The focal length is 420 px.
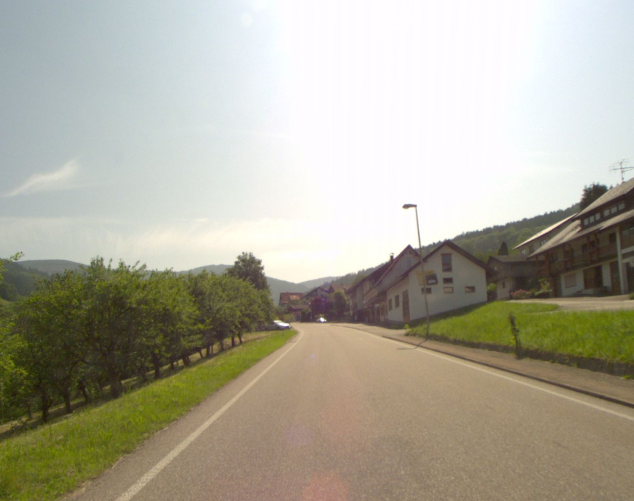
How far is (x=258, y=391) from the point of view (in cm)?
955

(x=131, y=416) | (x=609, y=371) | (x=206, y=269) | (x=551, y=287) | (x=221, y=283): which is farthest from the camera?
(x=551, y=287)

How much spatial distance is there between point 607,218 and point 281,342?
34.5 meters

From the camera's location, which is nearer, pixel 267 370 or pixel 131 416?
pixel 131 416

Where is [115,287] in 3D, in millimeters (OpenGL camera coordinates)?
(-6918, -1325, -14554)

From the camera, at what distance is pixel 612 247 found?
3853 centimetres

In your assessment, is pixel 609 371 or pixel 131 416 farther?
pixel 609 371

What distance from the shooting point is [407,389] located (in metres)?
9.13

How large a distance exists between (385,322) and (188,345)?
4146 cm

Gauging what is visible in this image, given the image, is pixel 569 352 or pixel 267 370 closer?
pixel 569 352

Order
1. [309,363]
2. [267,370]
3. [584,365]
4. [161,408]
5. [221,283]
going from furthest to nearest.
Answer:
[221,283] > [309,363] > [267,370] > [584,365] > [161,408]

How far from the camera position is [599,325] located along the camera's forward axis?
38.9 feet

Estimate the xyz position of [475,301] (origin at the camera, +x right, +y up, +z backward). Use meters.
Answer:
(17.44, -5.73, -46.02)

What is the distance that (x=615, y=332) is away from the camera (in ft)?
35.2

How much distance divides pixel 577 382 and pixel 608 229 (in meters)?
34.6

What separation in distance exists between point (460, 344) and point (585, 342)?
7983 mm

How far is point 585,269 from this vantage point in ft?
143

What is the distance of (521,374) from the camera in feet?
34.0

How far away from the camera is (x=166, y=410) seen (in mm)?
7480

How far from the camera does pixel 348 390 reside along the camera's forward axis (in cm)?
926

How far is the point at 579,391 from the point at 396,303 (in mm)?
45701

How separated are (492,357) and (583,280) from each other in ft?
121

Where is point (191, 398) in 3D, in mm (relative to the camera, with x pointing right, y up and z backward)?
(-2714, -3184, -8766)
